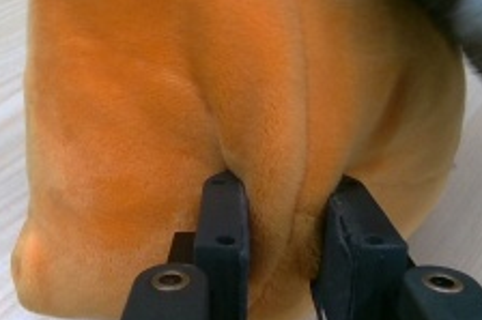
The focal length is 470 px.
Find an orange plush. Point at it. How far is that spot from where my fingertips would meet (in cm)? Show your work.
Where the fingertips would meet: at (281, 217), depth ≈ 11.4 cm
Orange plush: at (233, 52), depth ≈ 9.5 cm
Forward = object depth − fingertip depth = 9.5 − 11.4 = -1.9 cm
Right of the fingertips ≈ -1.1 cm
Down from the fingertips ≈ -3.5 cm
Straight-line distance = √(forward² + right² + down²) = √((-1.9)² + (-1.1)² + (-3.5)²) = 4.1 cm
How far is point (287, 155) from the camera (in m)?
0.087
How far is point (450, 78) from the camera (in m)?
0.100
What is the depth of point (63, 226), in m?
0.104
